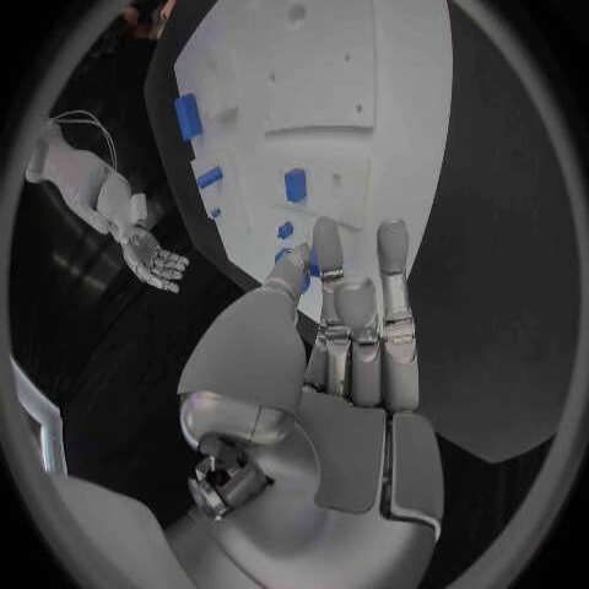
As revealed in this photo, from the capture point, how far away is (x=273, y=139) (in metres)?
0.15

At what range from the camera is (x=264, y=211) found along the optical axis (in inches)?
8.81

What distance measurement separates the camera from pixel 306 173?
141 millimetres

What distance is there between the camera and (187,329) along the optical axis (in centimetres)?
86.7

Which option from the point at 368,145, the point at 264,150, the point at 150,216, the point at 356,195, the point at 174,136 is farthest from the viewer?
the point at 150,216

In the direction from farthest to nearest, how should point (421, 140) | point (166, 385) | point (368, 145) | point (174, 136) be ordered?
point (166, 385), point (174, 136), point (368, 145), point (421, 140)

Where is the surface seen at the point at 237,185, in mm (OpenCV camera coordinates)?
(-87, -131, 219)

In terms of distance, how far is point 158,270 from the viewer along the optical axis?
0.37 m

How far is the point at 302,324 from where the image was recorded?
35.9cm

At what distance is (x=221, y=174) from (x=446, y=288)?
301 millimetres

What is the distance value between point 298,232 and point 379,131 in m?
0.13

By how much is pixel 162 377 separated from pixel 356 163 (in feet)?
3.43

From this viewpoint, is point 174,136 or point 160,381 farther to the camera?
point 160,381

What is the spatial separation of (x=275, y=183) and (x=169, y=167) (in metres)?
0.54

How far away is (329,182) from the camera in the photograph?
13.2 cm

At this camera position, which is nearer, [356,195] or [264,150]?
[356,195]

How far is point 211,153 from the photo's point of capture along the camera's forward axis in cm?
20.8

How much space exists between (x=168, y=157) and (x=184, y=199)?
13.2 cm

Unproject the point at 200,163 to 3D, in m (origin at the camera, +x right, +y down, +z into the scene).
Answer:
(-0.173, -0.193, 0.240)

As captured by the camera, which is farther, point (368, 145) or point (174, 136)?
point (174, 136)

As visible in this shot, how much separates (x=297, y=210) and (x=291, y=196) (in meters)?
0.04

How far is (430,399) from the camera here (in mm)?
205

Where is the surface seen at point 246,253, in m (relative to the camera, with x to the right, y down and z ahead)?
(-0.105, -0.073, 0.338)
